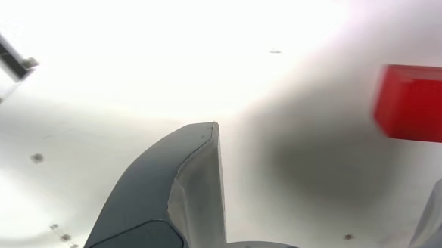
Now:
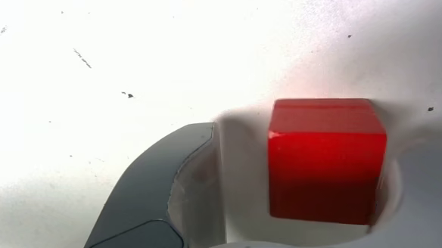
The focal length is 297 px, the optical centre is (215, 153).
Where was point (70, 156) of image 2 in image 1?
[200, 97]
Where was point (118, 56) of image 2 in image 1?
[273, 20]
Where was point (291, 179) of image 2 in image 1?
[410, 108]
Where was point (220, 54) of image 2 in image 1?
[353, 27]
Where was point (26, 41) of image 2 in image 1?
[197, 1]
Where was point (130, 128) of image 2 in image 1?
[263, 77]
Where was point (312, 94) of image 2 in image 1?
[409, 60]
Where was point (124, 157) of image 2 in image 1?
[249, 100]
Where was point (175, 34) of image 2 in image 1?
[324, 9]
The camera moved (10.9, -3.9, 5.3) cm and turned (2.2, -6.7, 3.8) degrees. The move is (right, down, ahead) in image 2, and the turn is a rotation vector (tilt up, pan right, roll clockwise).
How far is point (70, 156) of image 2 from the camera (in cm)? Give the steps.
Match in image 1: (200, 97)
Lens distortion: small
With the camera's turn undone = (200, 97) rotated by (-2.2, 6.7, -3.8) degrees = (231, 109)
Parallax in x = 231 - 70 = 161 px
Pixels from centre = 231 - 215 = 16 px
Depth = (focal length * move right - pixels from centre * move ahead) / parallax = (297 * 10.9 - 16 * 5.3) / 161 = (3237.3 - 84.8) / 161 = 3152.5 / 161 = 19.6 cm
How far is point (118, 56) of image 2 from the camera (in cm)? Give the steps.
Match in image 1: (273, 20)
Lens distortion: small
With the camera's turn undone = (273, 20) rotated by (-2.2, 6.7, -3.8) degrees = (300, 25)
Parallax in x = 300 - 118 = 182 px
Pixels from centre = 300 - 215 = 85 px
Depth = (focal length * move right - pixels from centre * move ahead) / parallax = (297 * 10.9 - 85 * 5.3) / 182 = (3237.3 - 450.5) / 182 = 2786.8 / 182 = 15.3 cm
